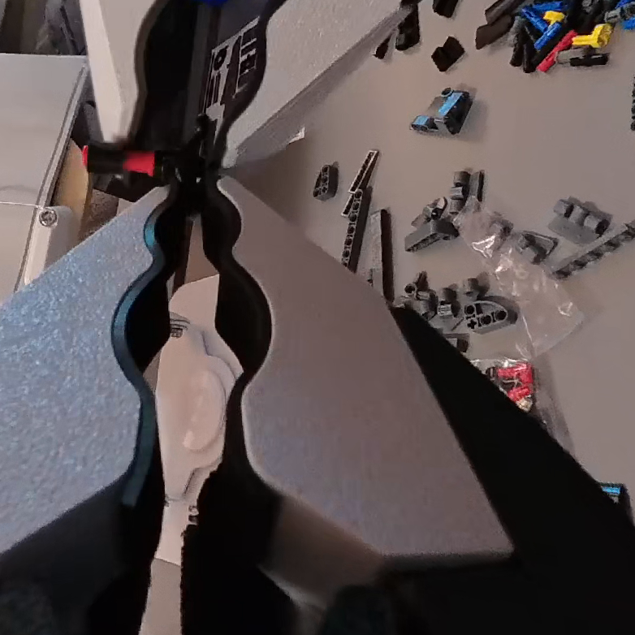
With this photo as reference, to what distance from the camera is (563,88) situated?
35.4 centimetres

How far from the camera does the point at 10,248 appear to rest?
38.7 cm

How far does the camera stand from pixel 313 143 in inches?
19.38

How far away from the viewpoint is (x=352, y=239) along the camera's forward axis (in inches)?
16.92

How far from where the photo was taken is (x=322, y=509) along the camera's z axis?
7.1cm

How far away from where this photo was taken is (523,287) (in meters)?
0.35

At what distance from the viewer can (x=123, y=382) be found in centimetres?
8.1
